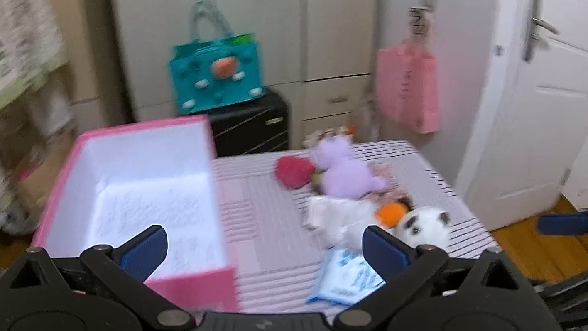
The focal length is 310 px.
Would turning the camera to the left make the orange plush at (391, 213) drift toward the edge of the frame?

yes

So that the arms' paths don't cross, which object should the right-hand arm in the image handle, the orange plush at (391, 213) or the red plush at (294, 172)?

the orange plush

Would turning the camera left swing it toward or away from the pink box at (123, 179)?

toward

